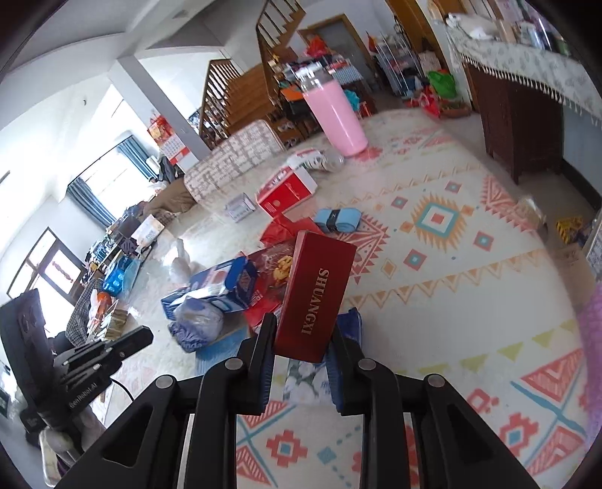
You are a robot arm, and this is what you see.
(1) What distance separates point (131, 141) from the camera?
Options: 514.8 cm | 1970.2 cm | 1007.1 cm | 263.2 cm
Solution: 514.8 cm
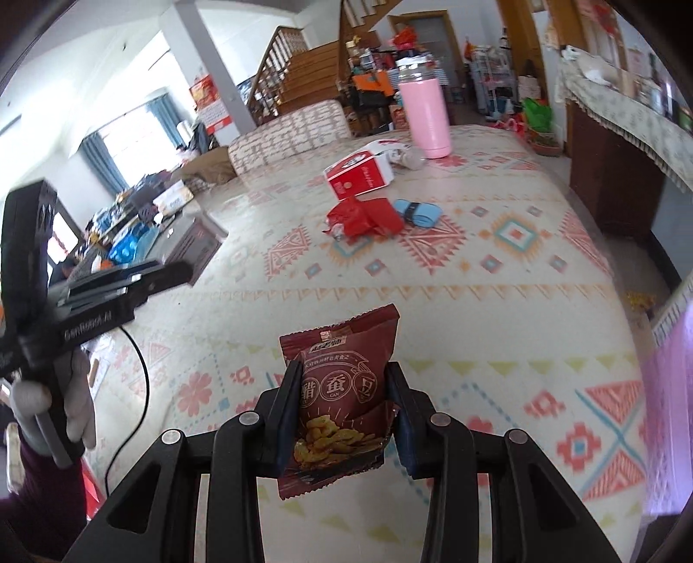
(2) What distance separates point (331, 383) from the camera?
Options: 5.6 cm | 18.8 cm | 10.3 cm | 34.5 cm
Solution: 10.3 cm
